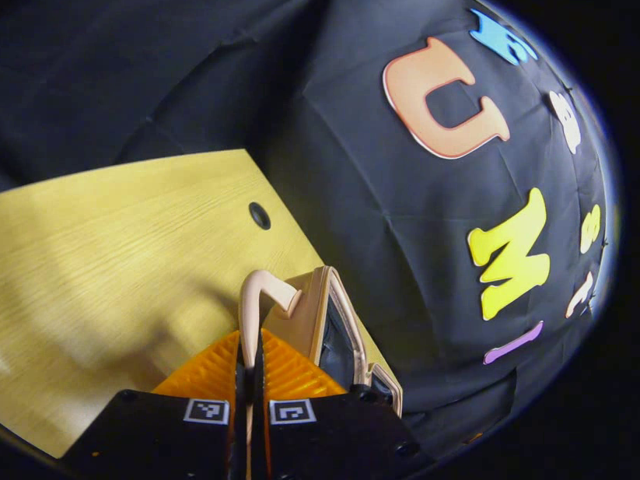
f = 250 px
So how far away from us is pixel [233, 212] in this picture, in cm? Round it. Depth: 32 cm.
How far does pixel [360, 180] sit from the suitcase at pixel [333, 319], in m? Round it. 0.33 m or so.
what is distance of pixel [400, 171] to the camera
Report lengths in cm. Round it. Approximately 48 cm.
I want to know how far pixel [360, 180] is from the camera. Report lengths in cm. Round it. Roughly 49 cm.
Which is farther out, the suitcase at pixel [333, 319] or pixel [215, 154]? I think pixel [215, 154].
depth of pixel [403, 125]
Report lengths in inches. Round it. Pixel [403, 125] sits about 17 in away.
